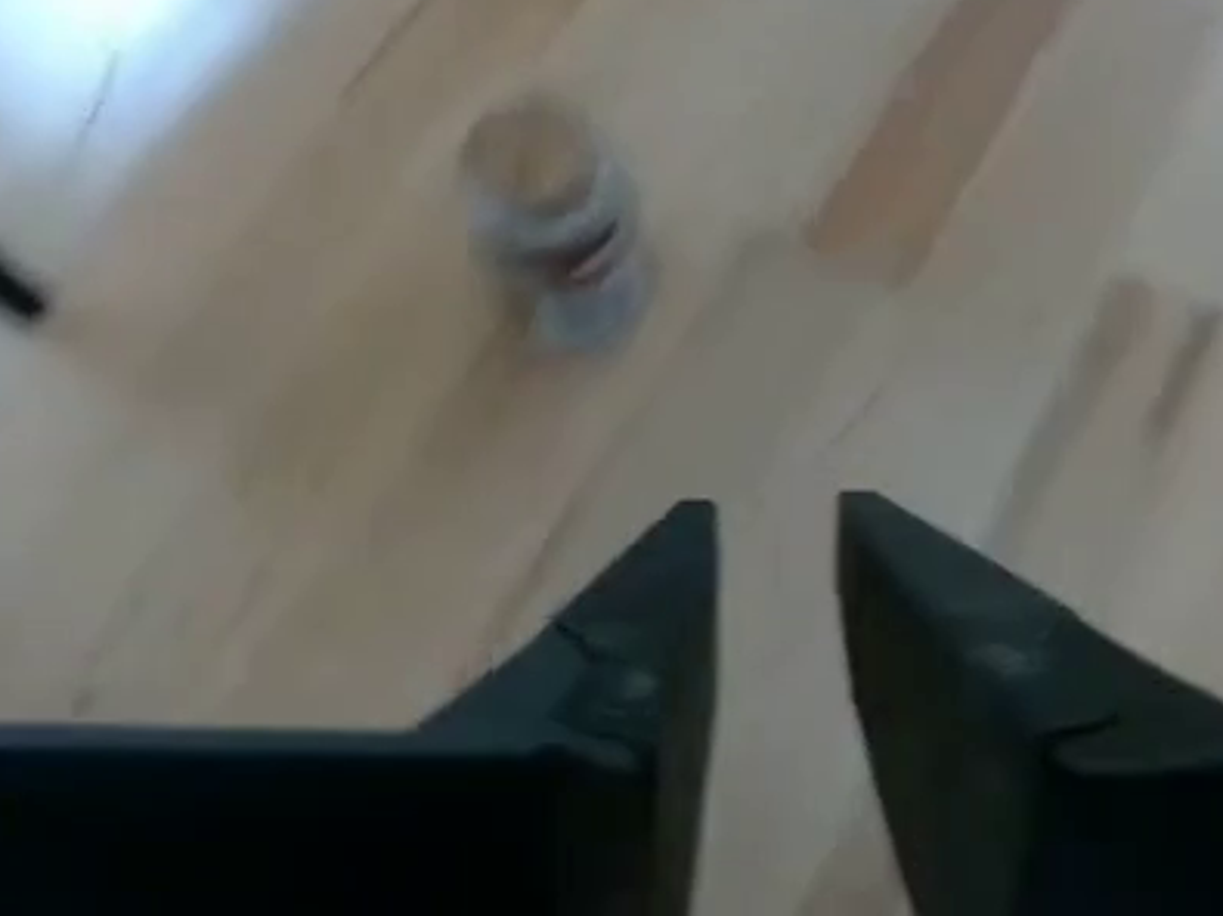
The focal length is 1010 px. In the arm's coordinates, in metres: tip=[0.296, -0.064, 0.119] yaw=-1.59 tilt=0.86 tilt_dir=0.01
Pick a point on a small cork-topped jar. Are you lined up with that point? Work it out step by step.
Small cork-topped jar: at (552, 193)
Where the gripper would land if it went straight down: (745, 735)
Error right in the picture ≈ -0.039 m
Error up in the picture ≈ 0.100 m
Picture right, in the arm's axes = (cos(yaw), sin(yaw)) = (cos(-1.59), sin(-1.59)) = (-0.019, -1.000)
Picture up, in the arm's axes = (-sin(yaw), cos(yaw)) = (1.000, -0.019)
Move = error right × picture right + error up × picture up = -0.039 × (-0.019, -1.000) + 0.100 × (1.000, -0.019) = (0.101, 0.037) m
Target = tip + move = (0.296, -0.064) + (0.101, 0.037) = (0.397, -0.027) m
Distance to move = √(0.101² + 0.037²) = 0.108 m
Lined up (within 0.02 m)? 0.108 ≥ 0.02, so no
